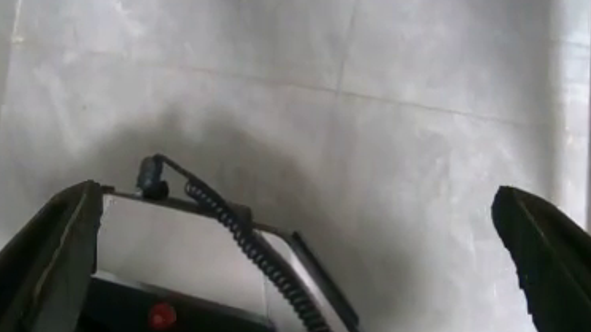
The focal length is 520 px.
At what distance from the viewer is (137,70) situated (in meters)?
0.819

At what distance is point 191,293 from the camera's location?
539mm

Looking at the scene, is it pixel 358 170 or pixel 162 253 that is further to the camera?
pixel 358 170

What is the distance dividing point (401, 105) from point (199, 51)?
0.313 m

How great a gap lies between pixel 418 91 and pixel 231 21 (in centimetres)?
29.6

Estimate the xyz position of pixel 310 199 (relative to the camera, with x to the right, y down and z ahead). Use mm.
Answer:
(21, 49, 764)

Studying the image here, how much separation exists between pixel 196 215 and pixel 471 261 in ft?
1.321

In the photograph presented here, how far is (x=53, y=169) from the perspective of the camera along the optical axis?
83.9 centimetres

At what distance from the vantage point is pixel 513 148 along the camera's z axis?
0.721m

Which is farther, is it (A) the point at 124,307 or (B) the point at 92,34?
(B) the point at 92,34

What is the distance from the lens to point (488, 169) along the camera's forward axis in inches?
28.53

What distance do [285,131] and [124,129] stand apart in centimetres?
26.0

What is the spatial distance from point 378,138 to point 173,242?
0.343m

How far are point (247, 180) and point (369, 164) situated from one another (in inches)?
7.16

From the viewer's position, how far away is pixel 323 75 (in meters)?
0.771

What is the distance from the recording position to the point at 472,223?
2.376 feet

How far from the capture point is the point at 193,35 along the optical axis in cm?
80.7

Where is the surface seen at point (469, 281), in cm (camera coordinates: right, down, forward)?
(24.1, 16.2, 72.6)

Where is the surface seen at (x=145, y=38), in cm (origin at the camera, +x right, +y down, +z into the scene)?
(-23.6, -19.9, 81.9)

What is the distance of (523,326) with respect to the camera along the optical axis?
0.707 metres

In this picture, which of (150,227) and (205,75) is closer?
(150,227)
